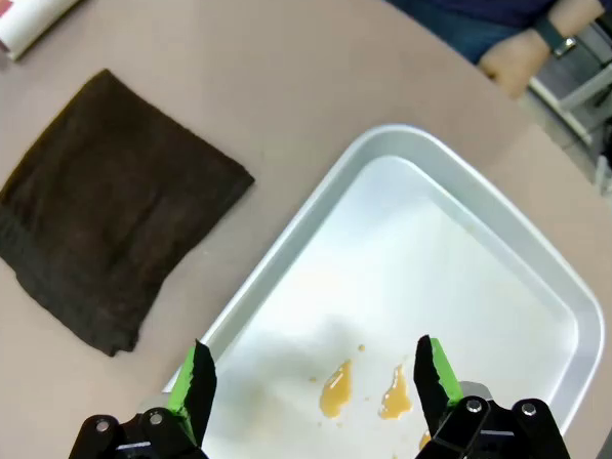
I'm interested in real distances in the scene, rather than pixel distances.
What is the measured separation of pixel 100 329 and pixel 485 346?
282 millimetres

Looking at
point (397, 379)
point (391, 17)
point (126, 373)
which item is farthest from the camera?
point (391, 17)

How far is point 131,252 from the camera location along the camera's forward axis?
230mm

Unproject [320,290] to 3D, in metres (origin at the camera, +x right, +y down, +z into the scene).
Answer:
(0.010, 0.041, 0.251)

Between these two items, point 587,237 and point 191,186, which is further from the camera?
point 587,237

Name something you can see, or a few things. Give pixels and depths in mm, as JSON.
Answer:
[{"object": "cloth", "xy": [110, 205], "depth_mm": 234}]

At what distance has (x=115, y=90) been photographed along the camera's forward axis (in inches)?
10.00

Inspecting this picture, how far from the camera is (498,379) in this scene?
10.17 inches

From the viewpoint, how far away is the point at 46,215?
0.23 metres

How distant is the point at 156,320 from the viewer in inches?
9.12

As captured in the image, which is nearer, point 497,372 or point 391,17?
point 497,372

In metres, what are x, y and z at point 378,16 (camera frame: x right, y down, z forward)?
(0.069, -0.200, 0.309)

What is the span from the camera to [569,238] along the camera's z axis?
0.973 ft

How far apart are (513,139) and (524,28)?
0.624ft

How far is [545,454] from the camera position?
2.42 inches

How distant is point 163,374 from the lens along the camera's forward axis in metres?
0.23

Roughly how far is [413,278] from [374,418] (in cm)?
10.6

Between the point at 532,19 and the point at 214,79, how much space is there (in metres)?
0.38
